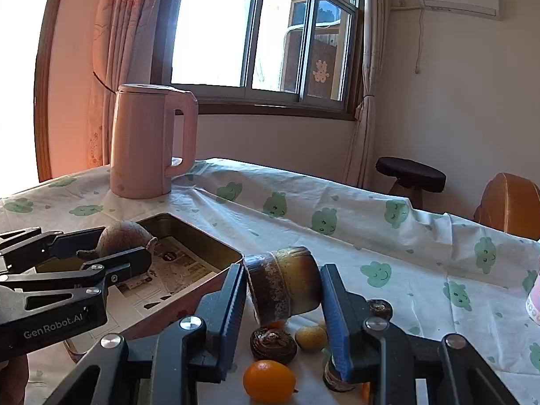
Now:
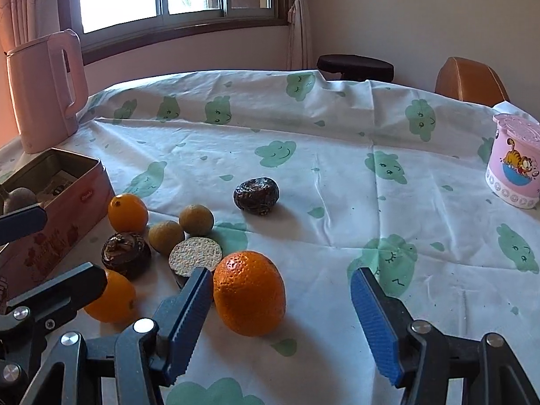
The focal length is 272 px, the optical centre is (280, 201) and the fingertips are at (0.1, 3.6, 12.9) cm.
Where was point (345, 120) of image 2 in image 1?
[429, 251]
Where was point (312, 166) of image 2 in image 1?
[407, 291]
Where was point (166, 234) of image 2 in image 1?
[318, 338]
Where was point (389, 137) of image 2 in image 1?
[459, 268]
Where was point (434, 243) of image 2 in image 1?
[489, 357]
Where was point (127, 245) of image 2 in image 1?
[283, 341]
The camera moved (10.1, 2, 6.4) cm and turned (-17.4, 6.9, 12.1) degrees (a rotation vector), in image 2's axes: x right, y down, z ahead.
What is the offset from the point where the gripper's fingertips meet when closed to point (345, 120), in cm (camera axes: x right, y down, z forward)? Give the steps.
Same point in image 1: (429, 251)
Lens distortion: too large to triangulate
Depth ≈ 33.2 cm
Right of the camera ≈ 8.4 cm
Down from the camera ≈ -10.4 cm
From the fingertips = (right, down, depth) − fingertips = (8.4, -10.4, 33.2) − (0.1, 3.6, 12.9) = (8.3, -14.0, 20.3) cm
Between the fingers? no
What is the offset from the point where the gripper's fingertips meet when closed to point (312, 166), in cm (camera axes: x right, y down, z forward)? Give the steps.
Same point in image 1: (407, 291)
Lens distortion: too large to triangulate
Depth ≈ 28.1 cm
Right of the camera = (x − centre x) × depth / focal length = (312 − 280) × 28.1 / 272 = 3.3 cm
Down from the camera = (y − centre y) × depth / focal length = (166 − 201) × 28.1 / 272 = -3.6 cm
From the fingertips = (right, down, depth) − fingertips = (3.3, -3.6, 28.1) − (0.1, 3.6, 12.9) = (3.2, -7.2, 15.2) cm
Between the fingers? no
